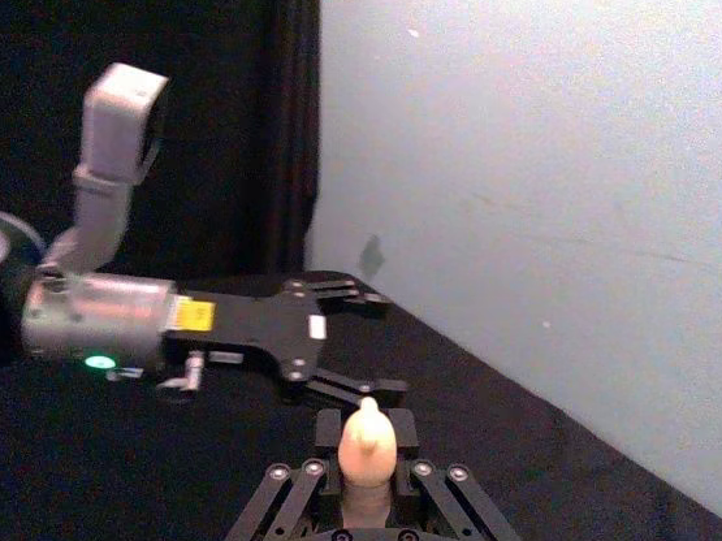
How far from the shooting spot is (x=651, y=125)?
0.42 m

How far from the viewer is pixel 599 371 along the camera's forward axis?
482 mm

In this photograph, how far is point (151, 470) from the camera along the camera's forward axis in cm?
37.1

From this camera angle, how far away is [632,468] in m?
0.44

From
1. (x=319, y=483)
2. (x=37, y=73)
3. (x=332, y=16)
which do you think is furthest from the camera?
(x=332, y=16)

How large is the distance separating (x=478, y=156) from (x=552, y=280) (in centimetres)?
16.8

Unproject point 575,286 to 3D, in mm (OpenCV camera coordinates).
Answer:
(204, 15, 496)

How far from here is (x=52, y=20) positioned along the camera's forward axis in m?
0.73

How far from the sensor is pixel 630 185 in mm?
442

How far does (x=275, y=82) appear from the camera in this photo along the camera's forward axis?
896 millimetres

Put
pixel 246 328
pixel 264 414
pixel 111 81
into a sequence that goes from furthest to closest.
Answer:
1. pixel 264 414
2. pixel 246 328
3. pixel 111 81

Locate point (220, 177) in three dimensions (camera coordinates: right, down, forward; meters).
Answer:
(-0.256, -0.170, 0.920)

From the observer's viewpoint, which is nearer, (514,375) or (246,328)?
(246,328)

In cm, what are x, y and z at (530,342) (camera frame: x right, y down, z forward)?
(17.8, 7.6, 54.7)

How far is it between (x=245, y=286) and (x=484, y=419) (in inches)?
16.64

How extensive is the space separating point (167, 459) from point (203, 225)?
24.01 inches

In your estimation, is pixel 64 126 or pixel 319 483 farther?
pixel 64 126

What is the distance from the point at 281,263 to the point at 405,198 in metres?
0.34

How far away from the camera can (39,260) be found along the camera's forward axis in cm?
31.0

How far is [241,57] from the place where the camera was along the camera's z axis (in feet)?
2.88

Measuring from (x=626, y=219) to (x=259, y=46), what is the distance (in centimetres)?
69.4

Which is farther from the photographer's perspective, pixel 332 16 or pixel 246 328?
pixel 332 16

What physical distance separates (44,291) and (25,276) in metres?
0.02
